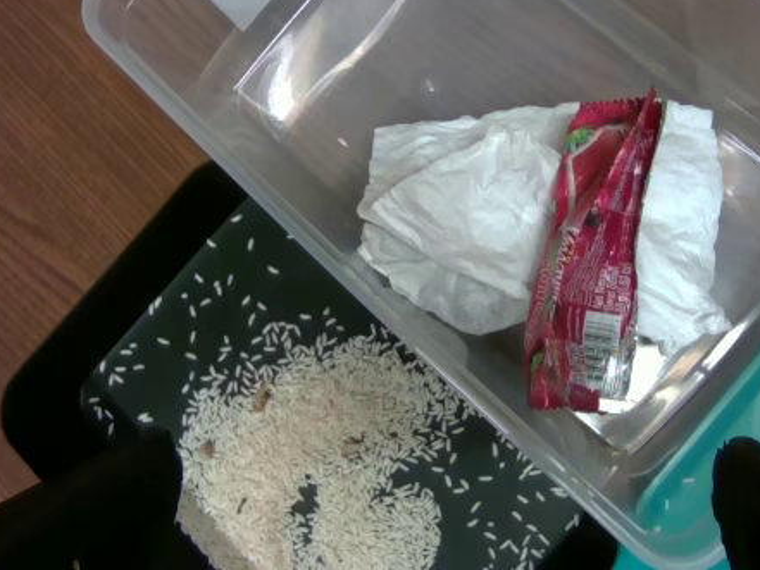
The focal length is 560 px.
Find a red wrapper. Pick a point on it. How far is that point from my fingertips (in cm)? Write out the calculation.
Where the fingertips would meet: at (443, 459), depth: about 9.5 cm
Red wrapper: at (579, 328), depth: about 23.9 cm
Forward = object depth - fingertip depth = 23.9 - 9.5 = 14.4 cm
Right of the fingertips: about 5.7 cm
Down from the fingertips: about -0.5 cm
Distance = sqrt(forward^2 + right^2 + down^2) = sqrt(14.4^2 + 5.7^2 + (-0.5)^2) = 15.5 cm
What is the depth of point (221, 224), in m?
0.32
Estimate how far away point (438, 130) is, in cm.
26.9
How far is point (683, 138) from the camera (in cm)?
27.1
